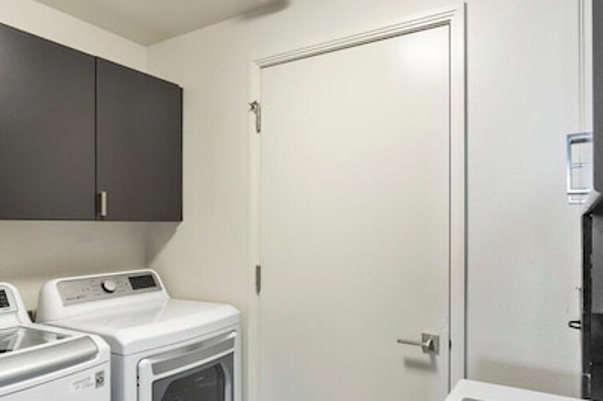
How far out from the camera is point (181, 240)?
2520 mm

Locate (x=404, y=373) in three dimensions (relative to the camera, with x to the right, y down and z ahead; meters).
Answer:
(0.43, 0.72, 1.80)

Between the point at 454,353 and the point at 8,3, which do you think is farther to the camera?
the point at 8,3

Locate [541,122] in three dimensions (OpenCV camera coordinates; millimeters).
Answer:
(850, -270, 1600)

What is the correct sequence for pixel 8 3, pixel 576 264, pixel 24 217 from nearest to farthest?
pixel 576 264
pixel 24 217
pixel 8 3

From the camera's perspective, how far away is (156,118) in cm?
237

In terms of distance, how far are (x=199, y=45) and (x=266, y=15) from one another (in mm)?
458

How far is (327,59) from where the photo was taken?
2.07m

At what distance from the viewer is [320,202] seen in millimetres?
2040

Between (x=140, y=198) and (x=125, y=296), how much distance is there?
1.67ft

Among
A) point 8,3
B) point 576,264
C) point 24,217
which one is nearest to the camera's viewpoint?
point 576,264

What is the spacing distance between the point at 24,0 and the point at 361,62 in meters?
1.64

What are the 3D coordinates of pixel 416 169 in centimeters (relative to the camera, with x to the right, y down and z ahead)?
(47, -12, 182)

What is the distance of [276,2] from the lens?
224 centimetres

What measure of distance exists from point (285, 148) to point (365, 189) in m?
0.47

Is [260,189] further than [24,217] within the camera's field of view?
Yes

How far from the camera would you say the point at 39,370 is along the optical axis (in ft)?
4.43

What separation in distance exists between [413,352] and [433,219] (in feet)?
1.80

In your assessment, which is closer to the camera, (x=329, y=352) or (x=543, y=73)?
(x=543, y=73)

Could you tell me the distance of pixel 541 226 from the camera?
1.58 metres

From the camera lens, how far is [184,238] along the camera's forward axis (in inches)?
98.6

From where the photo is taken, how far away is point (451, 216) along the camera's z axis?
5.68 ft

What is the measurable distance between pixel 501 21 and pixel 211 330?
5.62 ft
